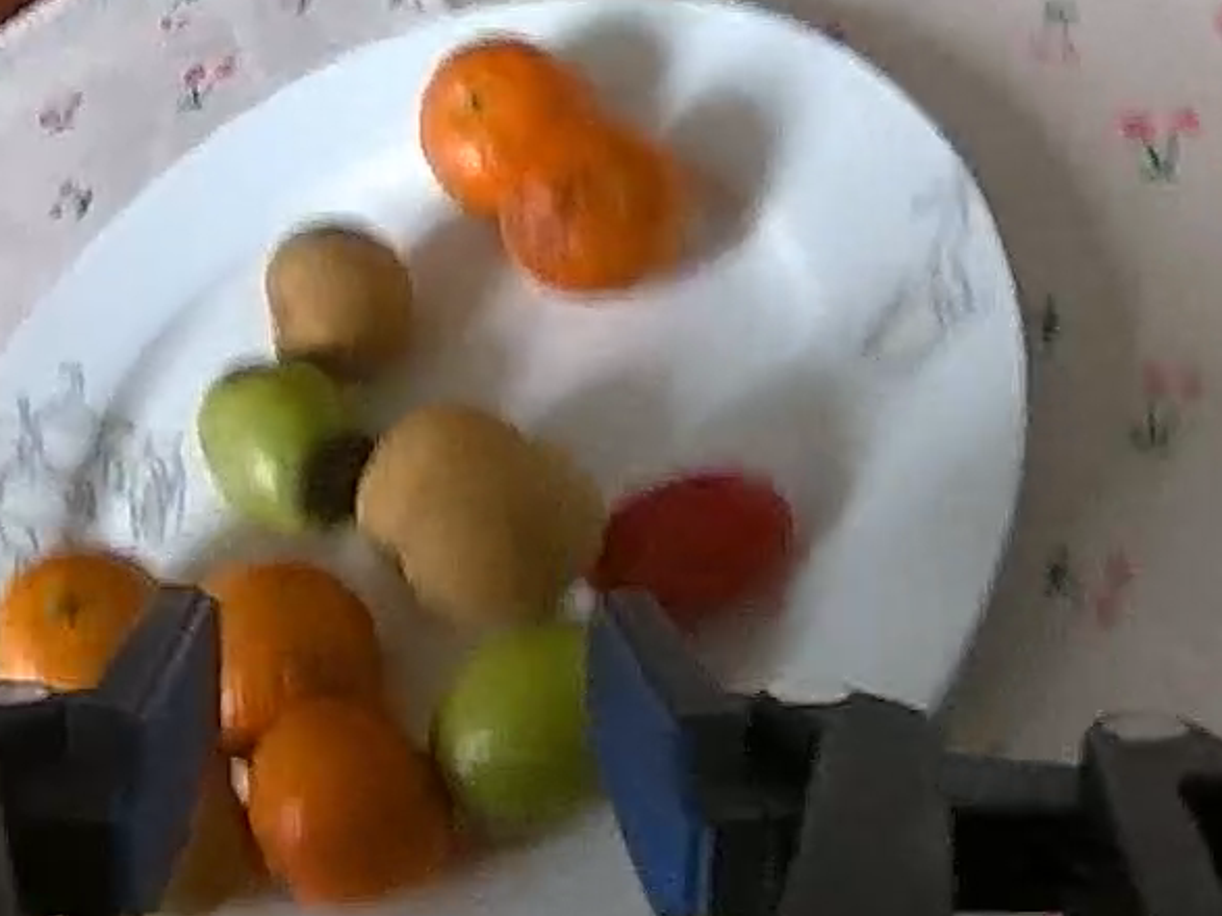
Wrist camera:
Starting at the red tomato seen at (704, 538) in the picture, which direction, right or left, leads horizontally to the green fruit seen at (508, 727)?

left

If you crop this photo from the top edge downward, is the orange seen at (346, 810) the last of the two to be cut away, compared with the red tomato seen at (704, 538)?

yes

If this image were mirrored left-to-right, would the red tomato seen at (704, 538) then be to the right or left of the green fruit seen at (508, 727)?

left

